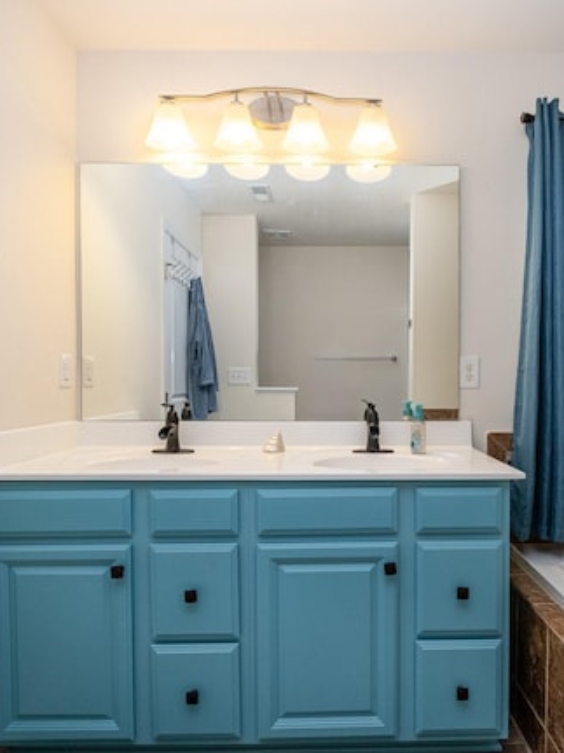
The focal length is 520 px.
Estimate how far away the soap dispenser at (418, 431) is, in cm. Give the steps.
Edge pixels: (418, 402), (417, 454)
Actual size ≈ 19.3 cm
Size in the image = √((418 − 417)² + (454 − 402)²) = 52 px
Distance from the camera = focal length × actual size / size in the image = 520 × 19.3 / 52 = 193.0 cm
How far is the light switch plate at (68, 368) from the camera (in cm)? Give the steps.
Edge pixels: (67, 352), (66, 389)
Actual size ≈ 13.3 cm
Size in the image = √((67 − 66)² + (389 − 352)²) = 37 px
Distance from the camera = focal length × actual size / size in the image = 520 × 13.3 / 37 = 186.9 cm
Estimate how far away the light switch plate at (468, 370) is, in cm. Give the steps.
Edge pixels: (470, 354), (470, 389)
Actual size ≈ 13.7 cm
Size in the image = 389 − 354 = 35 px
Distance from the camera = focal length × actual size / size in the image = 520 × 13.7 / 35 = 203.5 cm
